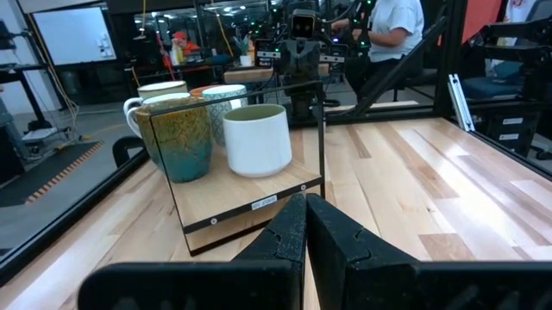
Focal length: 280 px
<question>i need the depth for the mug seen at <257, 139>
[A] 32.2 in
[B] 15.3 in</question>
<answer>[B] 15.3 in</answer>
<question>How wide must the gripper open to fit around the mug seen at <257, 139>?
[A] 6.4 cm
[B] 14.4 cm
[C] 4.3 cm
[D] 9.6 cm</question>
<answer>[D] 9.6 cm</answer>
